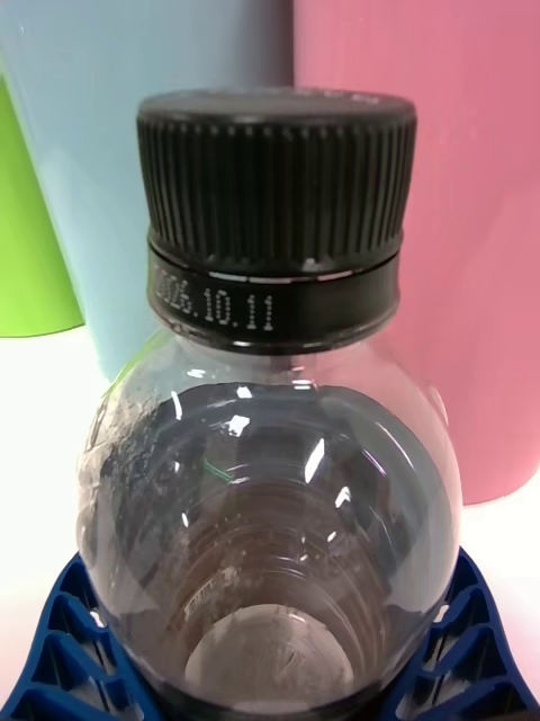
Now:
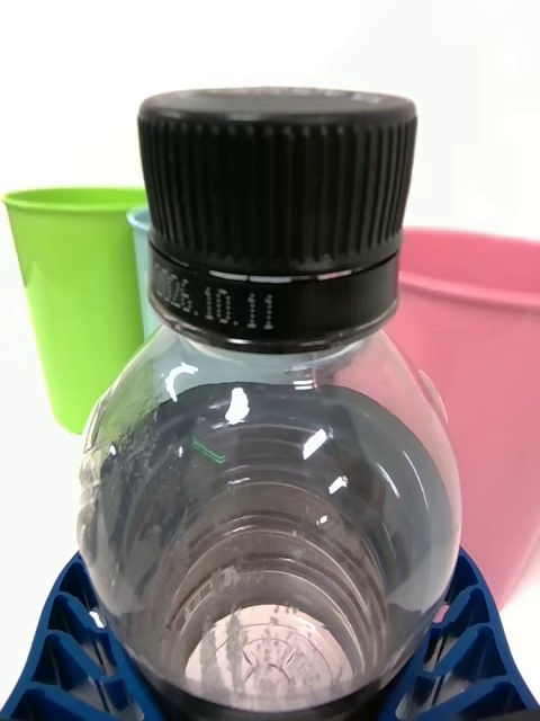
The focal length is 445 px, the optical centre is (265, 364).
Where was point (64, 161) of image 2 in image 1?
out of view
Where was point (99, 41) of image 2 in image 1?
out of view
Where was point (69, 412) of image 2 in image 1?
out of view
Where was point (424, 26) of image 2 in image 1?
out of view
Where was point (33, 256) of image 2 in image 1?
out of view
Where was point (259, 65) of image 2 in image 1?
out of view
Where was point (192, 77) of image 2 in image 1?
out of view
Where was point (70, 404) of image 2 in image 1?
out of view
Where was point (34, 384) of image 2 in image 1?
out of view
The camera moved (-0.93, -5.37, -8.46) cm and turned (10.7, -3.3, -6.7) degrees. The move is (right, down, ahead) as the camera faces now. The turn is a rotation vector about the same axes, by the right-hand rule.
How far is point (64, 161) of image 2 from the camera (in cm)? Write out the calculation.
In image 1: out of view, so can't triangulate
Depth by eye ~ 54.9 cm
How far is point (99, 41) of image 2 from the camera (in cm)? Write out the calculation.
In image 1: out of view, so can't triangulate
Depth by eye ~ 45.4 cm
